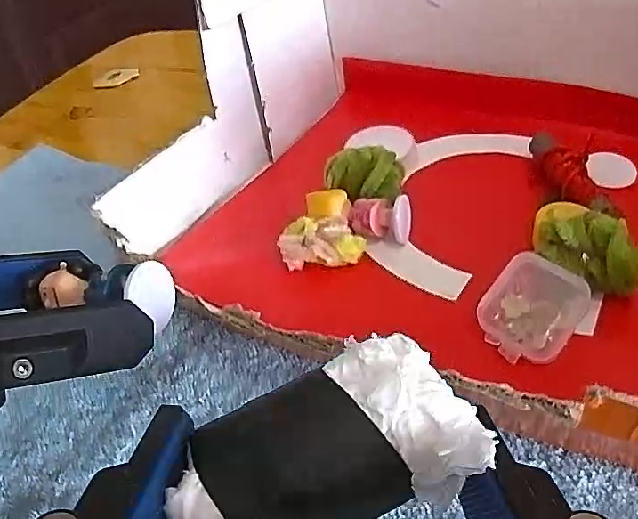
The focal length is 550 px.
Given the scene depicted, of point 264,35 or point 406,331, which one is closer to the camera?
point 406,331

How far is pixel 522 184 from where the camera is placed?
260 mm

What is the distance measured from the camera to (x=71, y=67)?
50.43 inches

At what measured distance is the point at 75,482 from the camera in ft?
0.59

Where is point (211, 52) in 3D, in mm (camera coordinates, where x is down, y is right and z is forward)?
(-103, -53, 255)

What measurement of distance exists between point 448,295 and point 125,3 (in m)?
1.48

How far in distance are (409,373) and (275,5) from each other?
0.24m

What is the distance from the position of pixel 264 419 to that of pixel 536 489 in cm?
5.3

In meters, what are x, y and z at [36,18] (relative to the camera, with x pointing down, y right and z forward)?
(-0.600, -0.693, 1.132)

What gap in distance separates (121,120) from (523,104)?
12.39 inches

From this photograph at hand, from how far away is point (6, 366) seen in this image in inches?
4.42

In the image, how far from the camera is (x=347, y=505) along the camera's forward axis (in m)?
0.10

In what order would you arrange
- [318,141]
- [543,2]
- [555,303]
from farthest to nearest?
[318,141] > [543,2] > [555,303]

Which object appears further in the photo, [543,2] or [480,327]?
[543,2]

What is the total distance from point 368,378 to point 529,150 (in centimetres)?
20.8

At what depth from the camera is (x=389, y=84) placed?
33.6 cm

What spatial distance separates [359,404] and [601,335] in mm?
124

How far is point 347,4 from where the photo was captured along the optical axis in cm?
31.6

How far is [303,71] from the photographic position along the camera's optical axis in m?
0.32

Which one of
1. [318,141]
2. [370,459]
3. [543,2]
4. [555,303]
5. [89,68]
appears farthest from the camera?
[89,68]

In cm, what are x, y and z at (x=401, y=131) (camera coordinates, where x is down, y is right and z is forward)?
(-6.9, 4.4, 28.9)

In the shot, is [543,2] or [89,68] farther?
[89,68]

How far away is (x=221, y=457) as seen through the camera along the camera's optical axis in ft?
0.32
